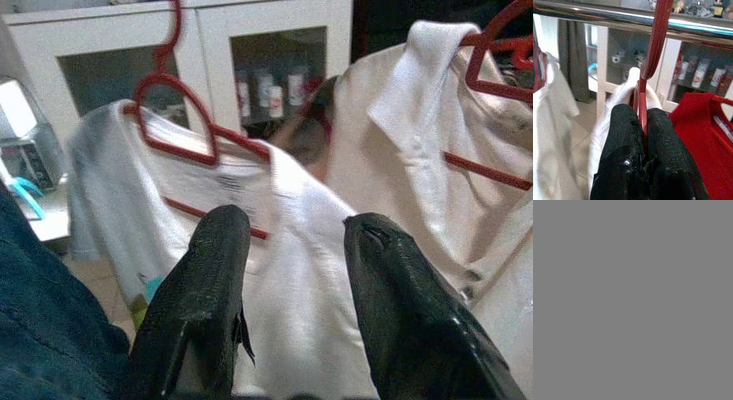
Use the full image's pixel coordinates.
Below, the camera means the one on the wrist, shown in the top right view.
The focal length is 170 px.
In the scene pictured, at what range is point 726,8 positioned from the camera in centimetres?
77.1

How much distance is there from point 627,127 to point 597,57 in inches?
37.14

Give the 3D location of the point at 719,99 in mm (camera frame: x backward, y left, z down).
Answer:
(-227, -115, 0)

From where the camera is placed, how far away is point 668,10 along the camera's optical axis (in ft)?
0.20

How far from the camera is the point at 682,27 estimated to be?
141mm

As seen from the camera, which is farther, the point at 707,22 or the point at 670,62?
the point at 670,62

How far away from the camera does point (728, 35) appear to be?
13.1 cm

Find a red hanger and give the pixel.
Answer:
(653, 46)

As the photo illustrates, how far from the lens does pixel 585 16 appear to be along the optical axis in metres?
0.18

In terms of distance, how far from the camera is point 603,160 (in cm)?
6.2

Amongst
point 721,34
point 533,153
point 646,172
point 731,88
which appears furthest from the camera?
point 731,88

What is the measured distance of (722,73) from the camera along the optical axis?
76.6 cm

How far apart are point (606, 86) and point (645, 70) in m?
0.96

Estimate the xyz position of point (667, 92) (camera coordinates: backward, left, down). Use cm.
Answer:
(-88.1, -17.9, -3.8)

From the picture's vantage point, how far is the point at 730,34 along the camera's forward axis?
0.427 feet

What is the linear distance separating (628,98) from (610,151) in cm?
6.7

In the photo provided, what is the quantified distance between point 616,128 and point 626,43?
887mm

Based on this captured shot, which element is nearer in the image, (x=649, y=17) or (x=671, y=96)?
(x=649, y=17)

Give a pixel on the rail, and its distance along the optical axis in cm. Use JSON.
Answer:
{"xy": [597, 12], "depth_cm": 16.9}
